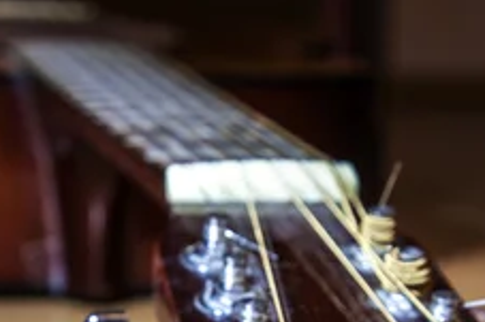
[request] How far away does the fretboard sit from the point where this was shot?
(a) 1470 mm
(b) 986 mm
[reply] (b) 986 mm
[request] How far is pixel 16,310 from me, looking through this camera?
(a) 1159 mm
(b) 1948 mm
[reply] (a) 1159 mm
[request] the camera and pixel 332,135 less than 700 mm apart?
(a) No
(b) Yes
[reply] (a) No
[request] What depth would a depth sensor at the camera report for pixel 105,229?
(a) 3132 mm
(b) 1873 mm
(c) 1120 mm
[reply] (c) 1120 mm
